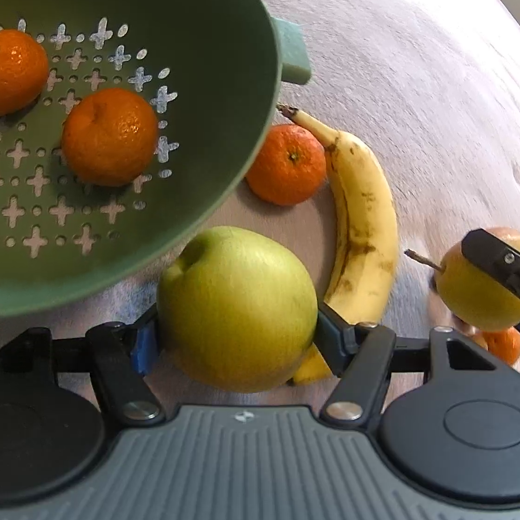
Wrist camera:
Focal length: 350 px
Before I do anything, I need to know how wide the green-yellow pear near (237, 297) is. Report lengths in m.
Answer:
0.060
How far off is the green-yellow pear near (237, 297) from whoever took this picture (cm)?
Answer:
11.3
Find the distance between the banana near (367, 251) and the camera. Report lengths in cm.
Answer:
18.6
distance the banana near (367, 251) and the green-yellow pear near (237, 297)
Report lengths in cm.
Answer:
10.3
